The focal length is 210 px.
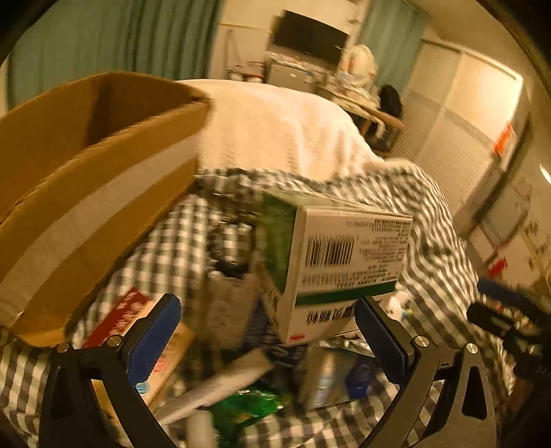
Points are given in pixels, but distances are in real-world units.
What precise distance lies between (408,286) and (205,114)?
303 millimetres

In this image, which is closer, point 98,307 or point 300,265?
point 300,265

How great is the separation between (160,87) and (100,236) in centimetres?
19.3

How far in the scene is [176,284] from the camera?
7.50 inches

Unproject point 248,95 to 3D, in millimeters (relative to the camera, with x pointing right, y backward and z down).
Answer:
(-44, -424, -333)

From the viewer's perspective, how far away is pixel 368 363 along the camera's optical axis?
155 millimetres

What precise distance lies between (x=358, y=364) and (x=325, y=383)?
39mm

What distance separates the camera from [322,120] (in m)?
0.477

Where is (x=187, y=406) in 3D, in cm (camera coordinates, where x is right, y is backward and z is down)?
(-5.5, -10.3, 11.6)

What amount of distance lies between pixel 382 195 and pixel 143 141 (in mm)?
323

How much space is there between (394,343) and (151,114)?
1.044ft

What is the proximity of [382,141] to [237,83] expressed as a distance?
2.017m

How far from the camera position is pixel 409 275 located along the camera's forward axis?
0.227m

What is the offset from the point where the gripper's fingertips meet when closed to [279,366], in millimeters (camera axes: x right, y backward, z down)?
(10, -17, 69)

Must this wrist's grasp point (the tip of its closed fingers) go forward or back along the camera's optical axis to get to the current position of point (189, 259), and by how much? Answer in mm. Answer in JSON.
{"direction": "forward", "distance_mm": 79}

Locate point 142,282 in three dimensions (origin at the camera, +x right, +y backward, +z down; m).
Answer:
(-0.122, -0.180, 0.045)

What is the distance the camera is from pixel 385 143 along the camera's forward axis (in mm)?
1860

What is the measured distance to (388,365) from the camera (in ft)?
0.211

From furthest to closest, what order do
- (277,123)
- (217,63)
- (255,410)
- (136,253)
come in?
(217,63)
(277,123)
(136,253)
(255,410)

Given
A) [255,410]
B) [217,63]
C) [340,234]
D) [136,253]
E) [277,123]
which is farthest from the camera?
[217,63]

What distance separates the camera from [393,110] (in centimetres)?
179.9

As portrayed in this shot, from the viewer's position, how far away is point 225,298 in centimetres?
15.9

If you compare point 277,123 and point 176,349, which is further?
point 277,123

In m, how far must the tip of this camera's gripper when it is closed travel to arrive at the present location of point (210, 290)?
0.083

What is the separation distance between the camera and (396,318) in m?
0.172

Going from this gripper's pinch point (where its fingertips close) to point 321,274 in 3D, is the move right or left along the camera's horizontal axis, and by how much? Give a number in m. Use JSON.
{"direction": "right", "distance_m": 0.024}

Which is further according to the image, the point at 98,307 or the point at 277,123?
the point at 277,123
